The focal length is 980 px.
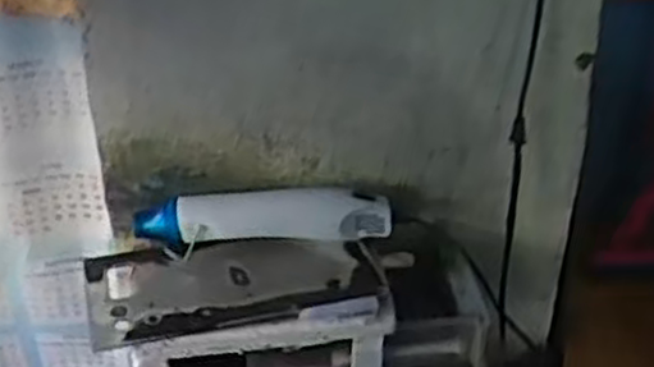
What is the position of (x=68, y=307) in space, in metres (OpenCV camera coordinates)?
(-0.260, 0.125, 0.989)

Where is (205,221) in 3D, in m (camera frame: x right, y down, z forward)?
(-0.106, 0.034, 0.855)

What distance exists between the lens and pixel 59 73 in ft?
2.739

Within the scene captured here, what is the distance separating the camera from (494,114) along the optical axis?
870 mm

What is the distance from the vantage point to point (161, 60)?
2.568 feet

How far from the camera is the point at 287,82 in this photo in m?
0.813

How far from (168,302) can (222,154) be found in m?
0.141

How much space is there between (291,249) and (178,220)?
10.2 centimetres

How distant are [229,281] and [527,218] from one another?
1.020 feet

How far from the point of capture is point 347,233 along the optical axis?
86.7 cm

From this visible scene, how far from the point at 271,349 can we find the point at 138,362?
0.345 feet

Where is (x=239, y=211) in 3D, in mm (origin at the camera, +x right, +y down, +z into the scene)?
(-76, 25, 857)

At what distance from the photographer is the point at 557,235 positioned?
3.192 ft

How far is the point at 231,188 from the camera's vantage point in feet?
2.880

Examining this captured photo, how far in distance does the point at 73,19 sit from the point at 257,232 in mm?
237

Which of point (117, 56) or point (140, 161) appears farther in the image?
point (140, 161)

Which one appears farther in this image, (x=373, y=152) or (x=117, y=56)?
(x=373, y=152)

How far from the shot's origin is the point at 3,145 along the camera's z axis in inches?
34.64

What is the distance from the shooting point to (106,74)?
79.4 centimetres

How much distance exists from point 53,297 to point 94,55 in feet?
0.998
